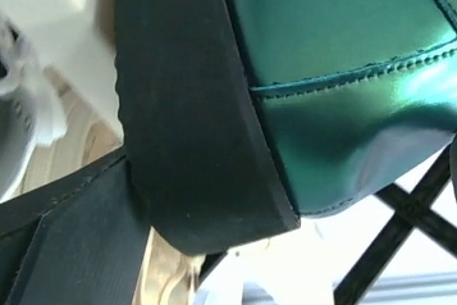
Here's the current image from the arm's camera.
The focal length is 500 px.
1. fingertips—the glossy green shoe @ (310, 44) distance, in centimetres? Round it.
4
